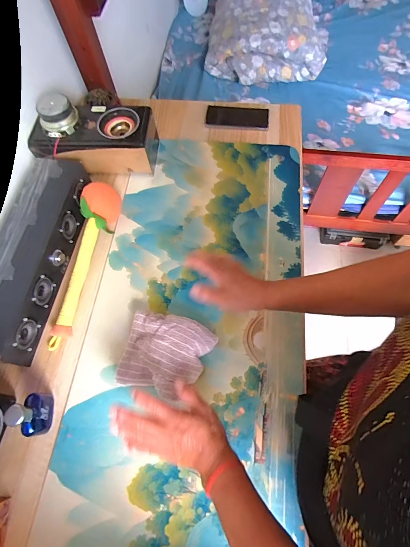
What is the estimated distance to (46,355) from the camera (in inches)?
20.88

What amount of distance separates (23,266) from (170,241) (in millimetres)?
275

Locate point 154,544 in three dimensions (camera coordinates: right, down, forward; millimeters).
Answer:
(-71, 383, 415)

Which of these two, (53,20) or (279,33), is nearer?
(53,20)

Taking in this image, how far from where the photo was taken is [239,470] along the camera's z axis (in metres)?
0.358

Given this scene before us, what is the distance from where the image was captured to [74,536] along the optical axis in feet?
1.387

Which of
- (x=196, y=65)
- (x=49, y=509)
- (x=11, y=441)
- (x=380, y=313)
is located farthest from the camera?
(x=196, y=65)

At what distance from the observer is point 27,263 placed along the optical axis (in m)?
0.530

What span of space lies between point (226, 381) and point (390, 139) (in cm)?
132.7

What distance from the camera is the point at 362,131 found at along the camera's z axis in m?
1.319

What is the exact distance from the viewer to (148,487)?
44.4 centimetres

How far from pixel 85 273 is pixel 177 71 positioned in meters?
1.504

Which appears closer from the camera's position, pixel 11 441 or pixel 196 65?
pixel 11 441

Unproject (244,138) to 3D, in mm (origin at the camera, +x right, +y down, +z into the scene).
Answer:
(102, -352, 765)

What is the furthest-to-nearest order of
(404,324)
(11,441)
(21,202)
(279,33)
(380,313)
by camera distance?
(279,33), (21,202), (11,441), (380,313), (404,324)

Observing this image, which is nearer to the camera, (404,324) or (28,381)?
(404,324)

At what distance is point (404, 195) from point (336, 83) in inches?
28.98

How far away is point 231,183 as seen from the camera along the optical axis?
0.671 metres

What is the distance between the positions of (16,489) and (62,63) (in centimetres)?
94.2

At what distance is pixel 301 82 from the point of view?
1.442 metres

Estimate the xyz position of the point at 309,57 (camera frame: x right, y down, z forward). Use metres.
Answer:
(0.486, -0.997, 1.360)

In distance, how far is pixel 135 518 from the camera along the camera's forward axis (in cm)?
42.8

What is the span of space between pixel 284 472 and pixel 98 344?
1.217 feet
